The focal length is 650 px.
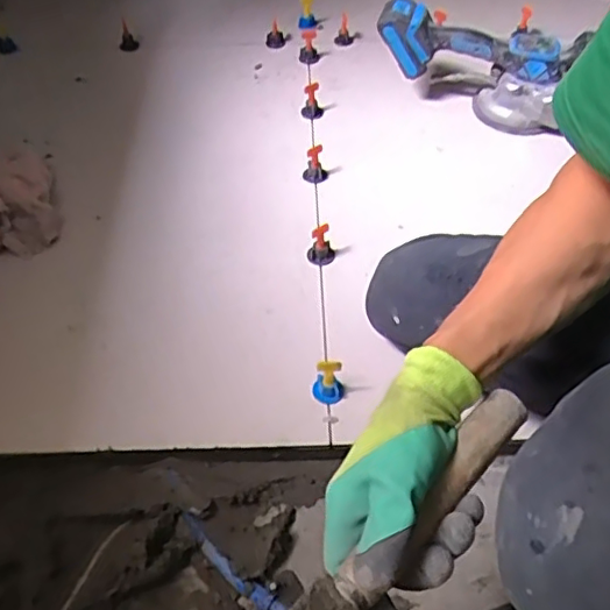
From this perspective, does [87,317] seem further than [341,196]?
No

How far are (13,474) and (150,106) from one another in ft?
1.870

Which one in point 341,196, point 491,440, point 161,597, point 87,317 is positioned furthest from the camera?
point 341,196

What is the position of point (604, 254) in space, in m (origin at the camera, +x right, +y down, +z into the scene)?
(0.199, -0.034, 0.433)

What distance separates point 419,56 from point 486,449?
0.663 metres

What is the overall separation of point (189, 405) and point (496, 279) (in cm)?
36.6

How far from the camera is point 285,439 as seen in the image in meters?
0.665

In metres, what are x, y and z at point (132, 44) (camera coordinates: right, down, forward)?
(-0.282, -0.424, 1.060)

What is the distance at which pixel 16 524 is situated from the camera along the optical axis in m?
0.630

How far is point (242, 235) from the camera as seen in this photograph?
836mm

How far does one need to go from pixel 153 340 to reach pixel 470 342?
420 millimetres

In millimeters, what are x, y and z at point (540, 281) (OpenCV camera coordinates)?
(157, -16, 433)

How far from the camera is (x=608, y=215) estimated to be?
427mm

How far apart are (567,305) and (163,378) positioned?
0.433 m

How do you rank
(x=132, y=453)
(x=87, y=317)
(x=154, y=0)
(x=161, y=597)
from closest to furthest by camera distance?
(x=161, y=597)
(x=132, y=453)
(x=87, y=317)
(x=154, y=0)

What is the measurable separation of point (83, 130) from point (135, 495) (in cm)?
56.0

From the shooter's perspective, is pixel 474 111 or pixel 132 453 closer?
pixel 132 453

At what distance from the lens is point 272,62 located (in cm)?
103.3

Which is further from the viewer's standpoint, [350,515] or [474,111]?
[474,111]

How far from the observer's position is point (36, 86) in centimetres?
102.3

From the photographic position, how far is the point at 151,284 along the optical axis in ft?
2.585

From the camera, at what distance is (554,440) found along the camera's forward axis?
257mm

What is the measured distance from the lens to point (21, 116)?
0.969 m
